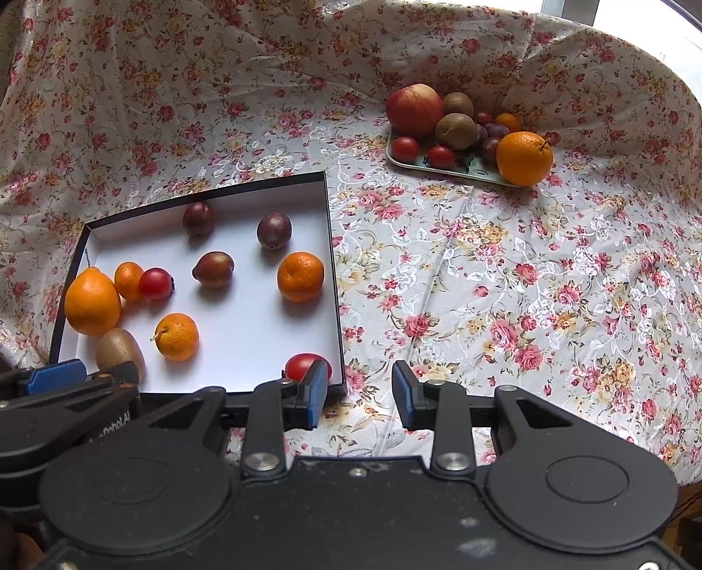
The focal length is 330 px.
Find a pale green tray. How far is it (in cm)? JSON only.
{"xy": [471, 167], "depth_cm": 37.3}
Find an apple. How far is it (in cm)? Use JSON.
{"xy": [415, 108], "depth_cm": 34.4}
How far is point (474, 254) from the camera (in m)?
0.310
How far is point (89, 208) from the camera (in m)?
0.363
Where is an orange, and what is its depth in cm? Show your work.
Location: (301, 272)
Edge pixels: (300, 251), (300, 302)
Span in the image = 302 − 251 = 51 px
Actual span ≈ 4.2 cm
Depth = focal length × actual span ÷ span in the image = 330 × 4.2 ÷ 51 = 27.2 cm
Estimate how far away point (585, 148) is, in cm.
37.4
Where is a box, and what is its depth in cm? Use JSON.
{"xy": [249, 329], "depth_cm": 27.5}
